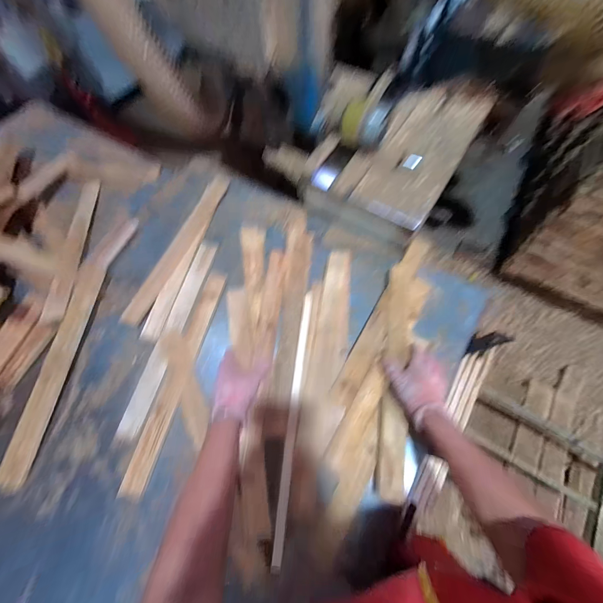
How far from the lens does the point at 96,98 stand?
1705 millimetres

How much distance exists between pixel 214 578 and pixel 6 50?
2181 mm

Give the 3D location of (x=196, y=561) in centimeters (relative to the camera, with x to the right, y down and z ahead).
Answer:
(-12.8, 31.8, 32.1)

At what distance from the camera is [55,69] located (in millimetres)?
1450

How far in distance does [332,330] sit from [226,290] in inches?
11.78

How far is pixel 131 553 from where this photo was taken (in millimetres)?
502

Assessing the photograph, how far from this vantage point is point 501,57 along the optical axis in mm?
795

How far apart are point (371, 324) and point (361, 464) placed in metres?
0.29

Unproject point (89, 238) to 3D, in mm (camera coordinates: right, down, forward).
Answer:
(-637, -190, 790)

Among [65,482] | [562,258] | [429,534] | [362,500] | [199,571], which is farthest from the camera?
[562,258]

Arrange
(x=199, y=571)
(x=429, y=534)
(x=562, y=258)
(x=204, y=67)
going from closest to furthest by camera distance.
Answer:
(x=199, y=571), (x=429, y=534), (x=204, y=67), (x=562, y=258)

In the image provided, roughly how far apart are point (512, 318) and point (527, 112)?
968 mm

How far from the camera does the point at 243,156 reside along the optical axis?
3.948 feet

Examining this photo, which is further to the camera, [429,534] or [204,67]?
[204,67]

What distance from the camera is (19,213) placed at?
2.475 feet

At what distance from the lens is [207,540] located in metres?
0.34

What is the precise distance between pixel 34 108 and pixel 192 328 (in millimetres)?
1157

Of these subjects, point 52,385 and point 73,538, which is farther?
point 52,385

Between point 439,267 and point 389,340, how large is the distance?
1.18m

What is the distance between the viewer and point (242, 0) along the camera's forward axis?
0.49 m

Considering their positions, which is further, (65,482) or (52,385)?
(52,385)

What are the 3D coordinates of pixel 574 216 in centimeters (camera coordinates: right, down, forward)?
(111.0, -34.6, 106.9)

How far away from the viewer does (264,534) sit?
1.615 feet
